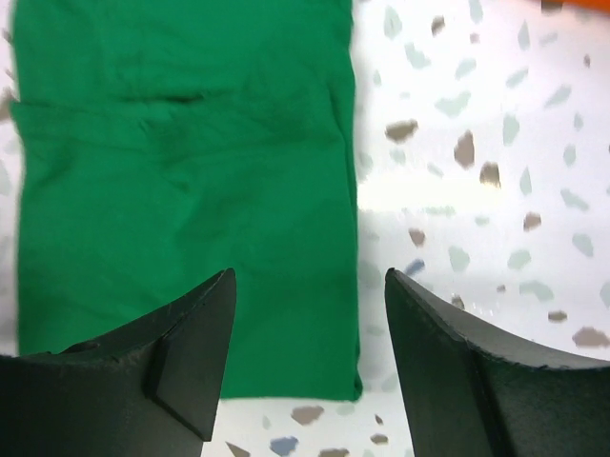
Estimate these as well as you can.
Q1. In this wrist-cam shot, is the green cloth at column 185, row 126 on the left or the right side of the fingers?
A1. Left

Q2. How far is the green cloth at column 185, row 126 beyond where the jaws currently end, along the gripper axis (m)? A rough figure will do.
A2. Roughly 0.11 m

